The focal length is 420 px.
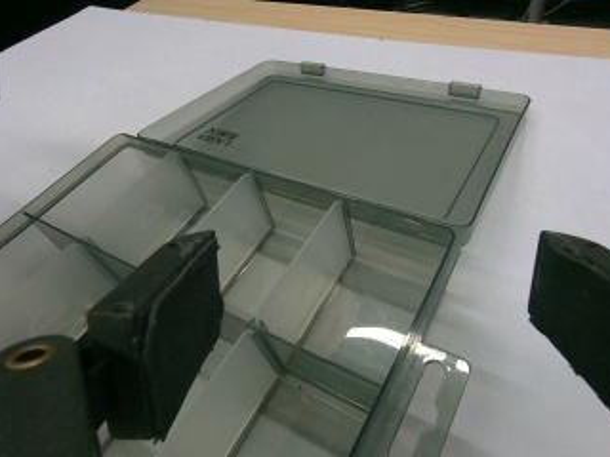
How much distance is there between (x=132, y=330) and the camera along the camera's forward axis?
2.48 inches

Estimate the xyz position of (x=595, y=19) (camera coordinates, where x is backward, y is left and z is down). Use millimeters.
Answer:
(-1507, -1127, -811)

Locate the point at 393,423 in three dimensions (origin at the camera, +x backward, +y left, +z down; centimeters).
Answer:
(-11.6, -2.5, 5.6)

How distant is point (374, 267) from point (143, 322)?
5.63 inches

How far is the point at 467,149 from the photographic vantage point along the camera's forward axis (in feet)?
0.77

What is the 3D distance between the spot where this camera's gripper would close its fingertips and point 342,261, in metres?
0.08

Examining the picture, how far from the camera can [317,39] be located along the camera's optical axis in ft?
1.20

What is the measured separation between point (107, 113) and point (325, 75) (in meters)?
0.18

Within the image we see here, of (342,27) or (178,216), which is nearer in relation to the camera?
(178,216)

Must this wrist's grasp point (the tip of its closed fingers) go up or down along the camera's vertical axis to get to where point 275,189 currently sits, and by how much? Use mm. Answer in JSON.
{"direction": "up", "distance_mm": 24}

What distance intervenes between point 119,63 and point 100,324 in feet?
1.34

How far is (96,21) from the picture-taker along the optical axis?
1.623 ft

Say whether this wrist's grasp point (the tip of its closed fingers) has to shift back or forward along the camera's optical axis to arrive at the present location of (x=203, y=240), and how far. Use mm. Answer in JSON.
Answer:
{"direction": "back", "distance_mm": 24}

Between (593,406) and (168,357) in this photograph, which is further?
(593,406)

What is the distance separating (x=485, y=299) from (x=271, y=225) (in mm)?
111

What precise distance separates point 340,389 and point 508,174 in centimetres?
14.8

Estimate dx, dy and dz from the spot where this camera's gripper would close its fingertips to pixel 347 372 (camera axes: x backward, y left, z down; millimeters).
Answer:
(-17, 5, 38)

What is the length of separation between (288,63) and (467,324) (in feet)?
0.81

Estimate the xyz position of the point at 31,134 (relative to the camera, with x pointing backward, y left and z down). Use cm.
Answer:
(-34.7, 21.7, -7.5)

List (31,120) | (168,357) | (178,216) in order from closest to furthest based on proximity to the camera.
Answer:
(168,357), (178,216), (31,120)

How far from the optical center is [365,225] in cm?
20.8

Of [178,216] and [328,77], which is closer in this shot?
[178,216]

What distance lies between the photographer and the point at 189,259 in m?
0.08

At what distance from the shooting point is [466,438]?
0.465 feet

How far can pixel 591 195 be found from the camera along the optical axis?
196mm

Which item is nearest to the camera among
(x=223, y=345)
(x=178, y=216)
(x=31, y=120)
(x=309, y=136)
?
(x=223, y=345)

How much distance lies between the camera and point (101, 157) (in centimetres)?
23.6
